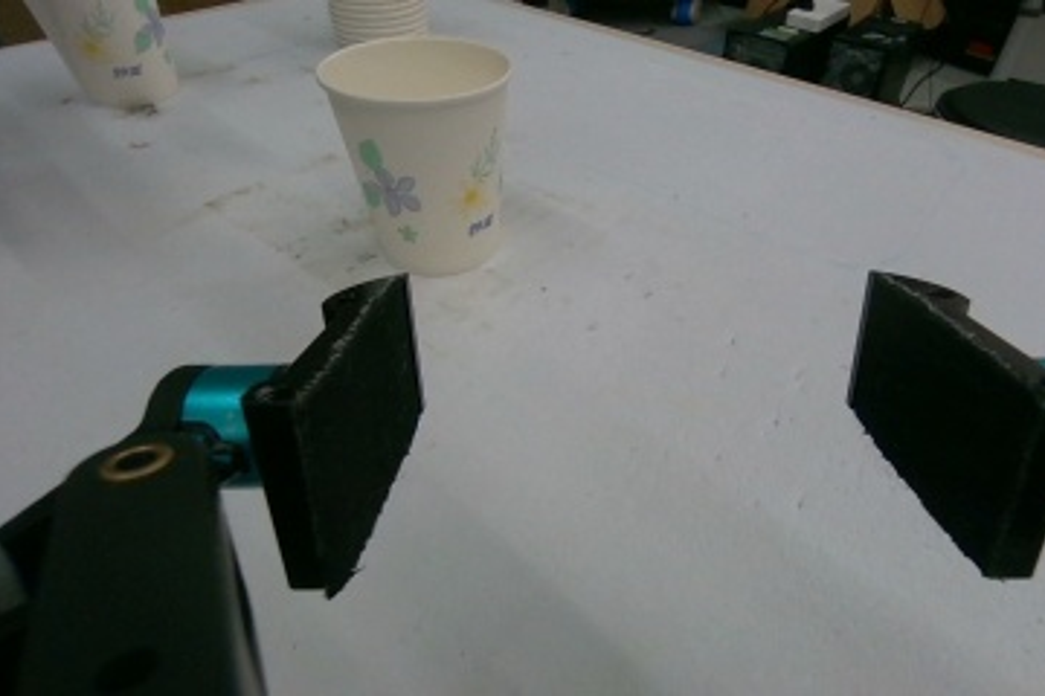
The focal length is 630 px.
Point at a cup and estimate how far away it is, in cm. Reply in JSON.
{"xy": [433, 224], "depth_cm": 25.5}
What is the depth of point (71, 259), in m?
0.276
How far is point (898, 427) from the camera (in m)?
0.099
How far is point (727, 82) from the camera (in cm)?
46.1
